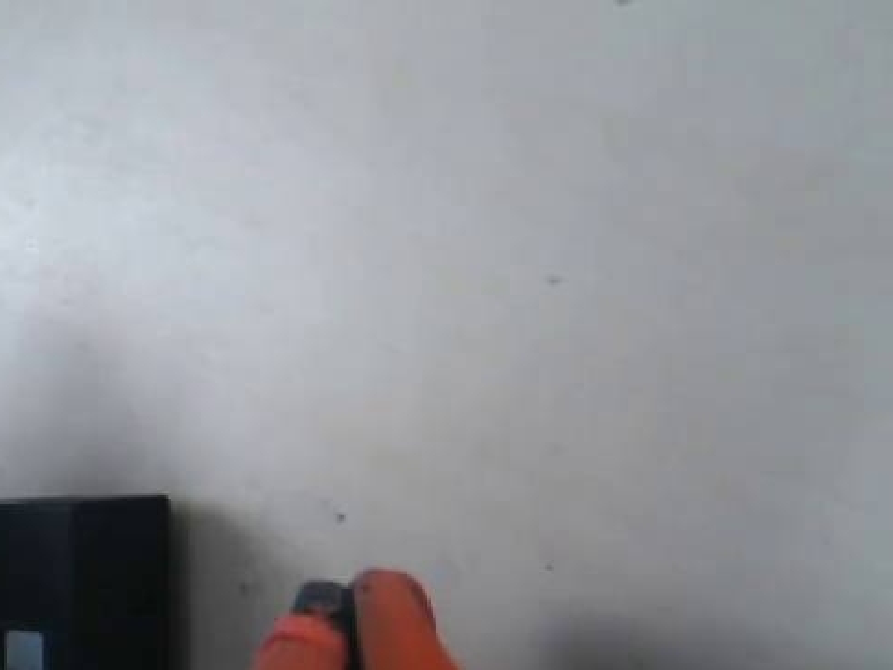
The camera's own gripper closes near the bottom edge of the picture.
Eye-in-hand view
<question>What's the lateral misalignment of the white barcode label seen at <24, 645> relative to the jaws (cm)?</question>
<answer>Left 5.2 centimetres.</answer>
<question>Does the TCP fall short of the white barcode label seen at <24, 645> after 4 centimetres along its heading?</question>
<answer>No.</answer>
